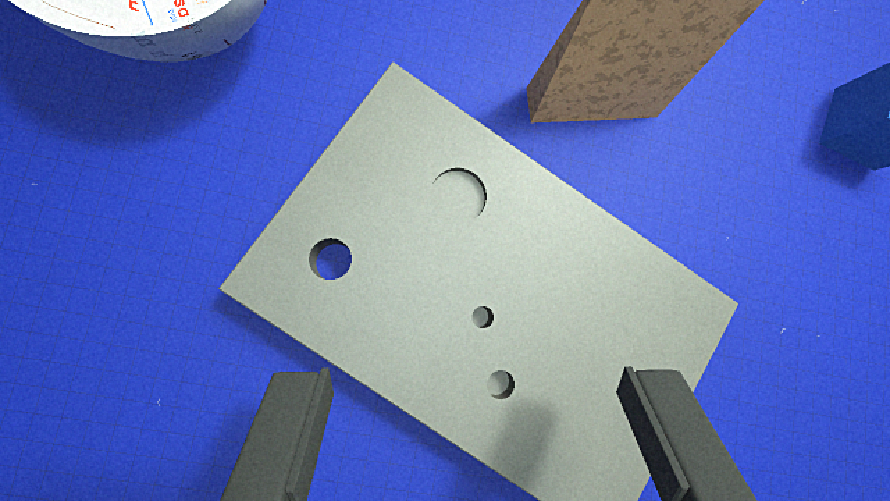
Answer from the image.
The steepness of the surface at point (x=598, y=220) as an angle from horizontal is 0 deg.
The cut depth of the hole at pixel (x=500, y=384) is 0.8 centimetres.
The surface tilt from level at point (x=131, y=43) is 84 deg.
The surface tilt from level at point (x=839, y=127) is 90 deg.
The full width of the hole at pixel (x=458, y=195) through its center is 2.2 centimetres.
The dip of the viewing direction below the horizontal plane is 80 deg.
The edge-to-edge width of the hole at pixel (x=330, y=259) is 1.5 centimetres.
